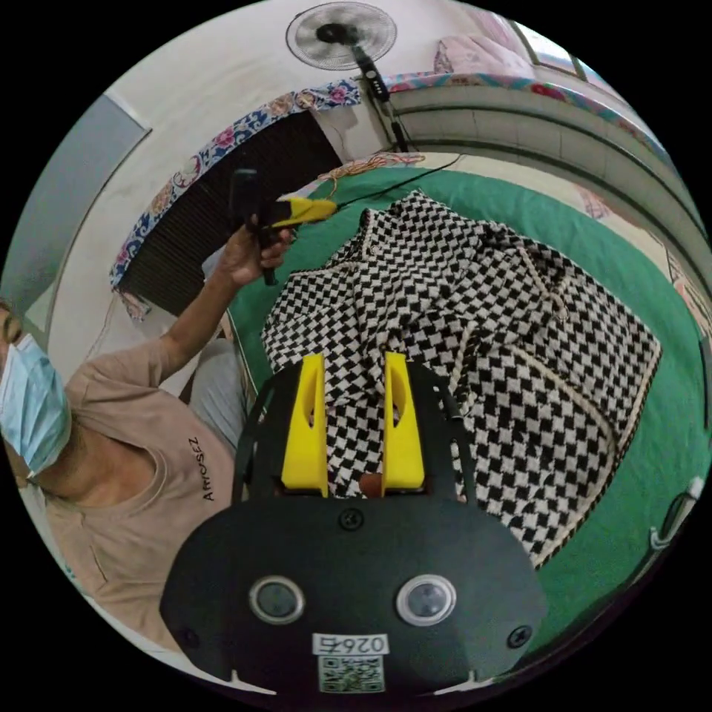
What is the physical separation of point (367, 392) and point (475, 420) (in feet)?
0.530

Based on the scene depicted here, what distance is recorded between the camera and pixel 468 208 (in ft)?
1.263

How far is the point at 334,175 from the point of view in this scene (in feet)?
2.655

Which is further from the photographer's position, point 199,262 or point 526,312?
point 199,262

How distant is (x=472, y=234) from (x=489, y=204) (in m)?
0.179

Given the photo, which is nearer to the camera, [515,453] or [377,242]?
[515,453]

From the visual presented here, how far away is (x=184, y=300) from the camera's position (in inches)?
40.31

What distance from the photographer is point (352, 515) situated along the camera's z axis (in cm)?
4.7

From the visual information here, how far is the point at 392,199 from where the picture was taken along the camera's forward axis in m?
0.533

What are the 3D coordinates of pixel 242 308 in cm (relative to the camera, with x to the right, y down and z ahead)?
(-39.5, -18.7, 64.3)

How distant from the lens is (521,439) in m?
0.202

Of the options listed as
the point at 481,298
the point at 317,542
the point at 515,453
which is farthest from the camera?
the point at 481,298

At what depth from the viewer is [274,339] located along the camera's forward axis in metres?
0.433

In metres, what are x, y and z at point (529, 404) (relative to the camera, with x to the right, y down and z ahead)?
(0.214, 0.052, 0.206)

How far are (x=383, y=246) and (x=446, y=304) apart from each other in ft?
0.666

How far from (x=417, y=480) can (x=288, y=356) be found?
1.188 ft

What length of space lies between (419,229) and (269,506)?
0.485 m

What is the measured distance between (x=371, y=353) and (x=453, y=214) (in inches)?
13.38

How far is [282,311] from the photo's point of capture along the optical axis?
0.461m

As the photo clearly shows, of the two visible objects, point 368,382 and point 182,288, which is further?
point 182,288

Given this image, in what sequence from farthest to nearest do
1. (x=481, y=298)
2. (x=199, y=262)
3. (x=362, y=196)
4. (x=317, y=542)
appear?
(x=199, y=262), (x=362, y=196), (x=481, y=298), (x=317, y=542)

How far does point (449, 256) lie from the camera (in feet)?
1.111

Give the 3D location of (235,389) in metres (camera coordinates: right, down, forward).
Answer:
(-0.328, 0.071, 0.504)
